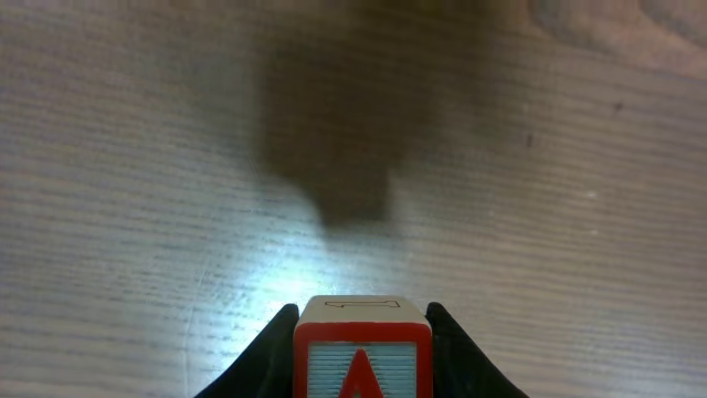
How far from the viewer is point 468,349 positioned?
6.9cm

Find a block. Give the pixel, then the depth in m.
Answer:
[362, 359], 0.069 m

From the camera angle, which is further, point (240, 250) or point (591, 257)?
point (591, 257)

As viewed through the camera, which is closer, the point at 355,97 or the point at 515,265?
the point at 355,97

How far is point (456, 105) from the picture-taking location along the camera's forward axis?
130 mm

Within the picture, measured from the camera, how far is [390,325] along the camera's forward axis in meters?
0.070

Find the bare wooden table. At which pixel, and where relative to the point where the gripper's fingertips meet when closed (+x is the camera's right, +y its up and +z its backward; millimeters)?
(166, 166), offset (-64, 45, -27)

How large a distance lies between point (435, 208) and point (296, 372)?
8.7cm

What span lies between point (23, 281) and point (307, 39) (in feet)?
0.428

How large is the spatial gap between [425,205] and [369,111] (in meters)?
0.042

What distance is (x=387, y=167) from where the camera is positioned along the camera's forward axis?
133 millimetres

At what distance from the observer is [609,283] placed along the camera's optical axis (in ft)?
0.526

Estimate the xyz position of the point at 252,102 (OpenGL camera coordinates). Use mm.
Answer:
(-35, 33, -121)

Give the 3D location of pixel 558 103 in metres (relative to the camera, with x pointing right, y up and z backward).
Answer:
(0.077, 0.036, -0.135)

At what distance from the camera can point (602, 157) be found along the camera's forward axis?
0.471 ft

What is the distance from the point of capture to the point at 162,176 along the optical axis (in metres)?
0.123

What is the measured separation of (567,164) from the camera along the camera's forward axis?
142 mm

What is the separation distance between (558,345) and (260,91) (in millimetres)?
170

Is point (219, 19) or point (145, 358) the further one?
point (145, 358)
